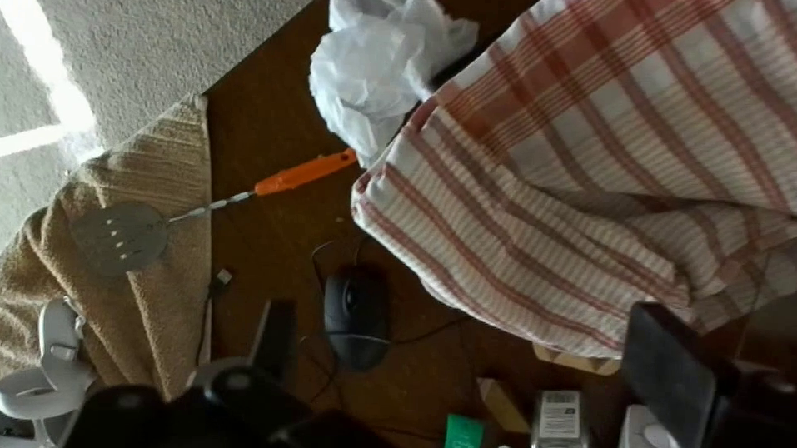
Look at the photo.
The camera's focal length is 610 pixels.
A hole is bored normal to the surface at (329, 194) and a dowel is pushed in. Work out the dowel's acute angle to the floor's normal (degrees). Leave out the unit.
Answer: 0
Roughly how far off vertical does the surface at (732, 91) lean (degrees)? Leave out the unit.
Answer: 78
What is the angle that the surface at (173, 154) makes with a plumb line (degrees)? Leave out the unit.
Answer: 87
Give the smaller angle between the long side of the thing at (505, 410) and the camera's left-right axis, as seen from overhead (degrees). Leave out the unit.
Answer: 51
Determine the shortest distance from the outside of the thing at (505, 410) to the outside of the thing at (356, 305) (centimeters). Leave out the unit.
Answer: 8.8
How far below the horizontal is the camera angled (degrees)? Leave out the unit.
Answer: 67
